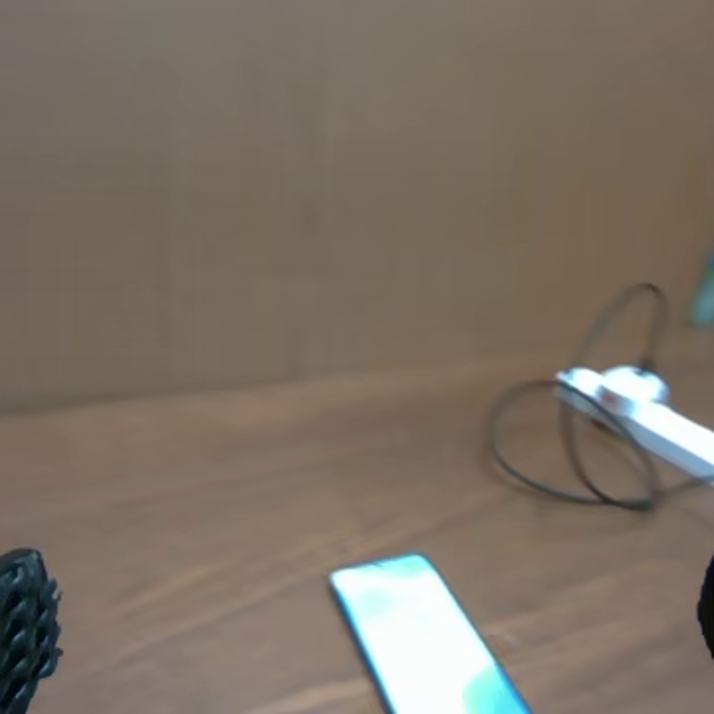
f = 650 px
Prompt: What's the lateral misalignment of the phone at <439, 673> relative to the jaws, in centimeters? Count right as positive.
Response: 4.3

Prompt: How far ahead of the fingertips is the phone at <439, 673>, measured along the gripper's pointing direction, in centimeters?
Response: 19.2

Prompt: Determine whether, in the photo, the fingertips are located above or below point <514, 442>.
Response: below

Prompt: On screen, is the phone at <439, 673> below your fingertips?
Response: yes

